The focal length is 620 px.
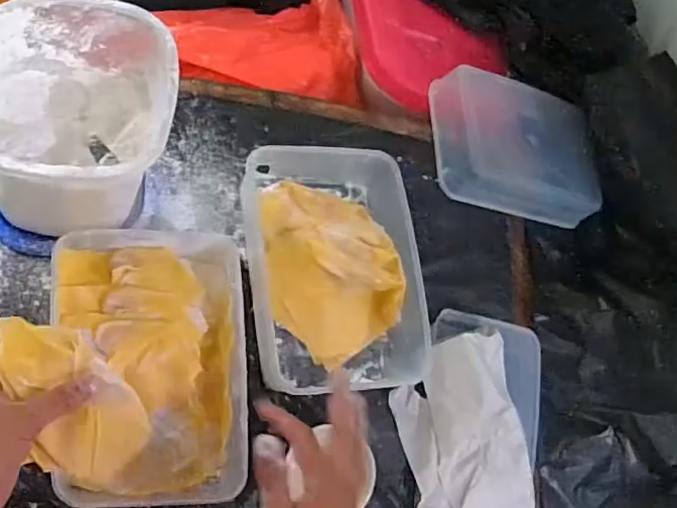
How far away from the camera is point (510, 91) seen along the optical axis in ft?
2.454

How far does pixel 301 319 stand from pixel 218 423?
0.440 ft

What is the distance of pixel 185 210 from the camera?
607 millimetres

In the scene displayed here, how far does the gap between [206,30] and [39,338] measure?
0.580m

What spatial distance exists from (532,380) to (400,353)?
8.07 inches

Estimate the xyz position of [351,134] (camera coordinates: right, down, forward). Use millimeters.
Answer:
(20, -140, 732)

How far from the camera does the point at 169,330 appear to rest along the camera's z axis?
20.27 inches

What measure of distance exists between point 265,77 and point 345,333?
0.360 metres

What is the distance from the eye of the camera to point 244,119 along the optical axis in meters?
0.675

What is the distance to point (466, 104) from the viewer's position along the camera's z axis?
73.6cm

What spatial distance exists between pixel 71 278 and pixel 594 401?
622 millimetres

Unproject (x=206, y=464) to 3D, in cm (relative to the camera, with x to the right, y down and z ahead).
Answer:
(-11.8, 19.3, 54.1)

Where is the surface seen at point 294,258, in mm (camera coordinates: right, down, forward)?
(-44, 4, 622)

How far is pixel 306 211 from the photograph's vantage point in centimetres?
64.5

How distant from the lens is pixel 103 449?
1.293 ft

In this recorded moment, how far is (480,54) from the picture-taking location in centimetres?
85.0

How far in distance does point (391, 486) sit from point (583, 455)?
0.885 ft

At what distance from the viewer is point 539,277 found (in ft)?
2.506
